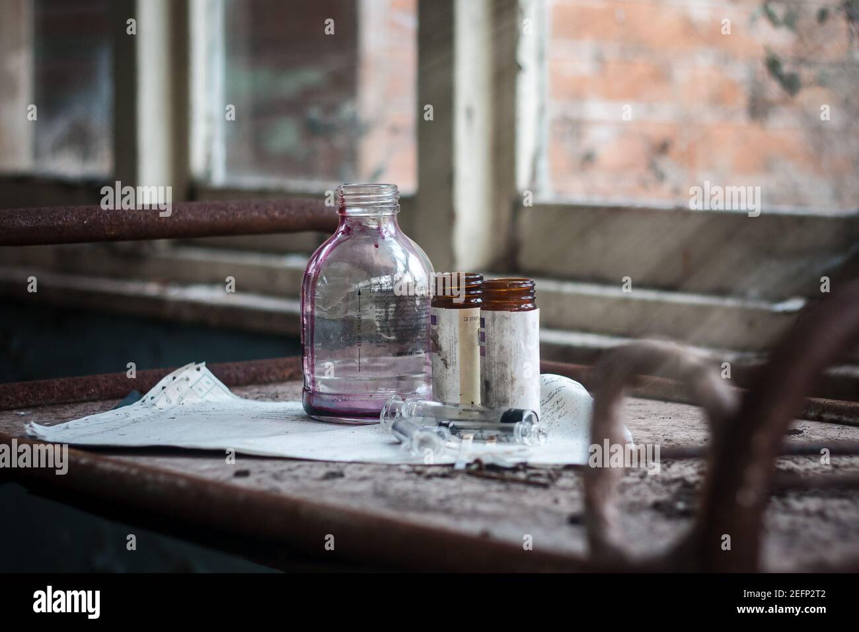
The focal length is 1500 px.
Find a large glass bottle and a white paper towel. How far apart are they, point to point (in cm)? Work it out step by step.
Large glass bottle: at (365, 311), depth ≈ 90.8 cm
White paper towel: at (297, 432), depth ≈ 87.8 cm
Gap in the image plane ≈ 8.1 cm
Depth gap = 90.8 - 87.8 = 3.0 cm
Distance = sqrt(gap in the image plane^2 + depth gap^2) = sqrt(8.1^2 + 3.0^2) = 8.6 cm
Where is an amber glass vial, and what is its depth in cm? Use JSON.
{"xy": [509, 344], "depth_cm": 86.0}
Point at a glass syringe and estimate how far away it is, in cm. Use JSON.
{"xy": [467, 420], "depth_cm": 85.8}
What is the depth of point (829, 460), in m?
0.822
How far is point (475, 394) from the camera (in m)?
0.891
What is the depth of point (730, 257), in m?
1.231
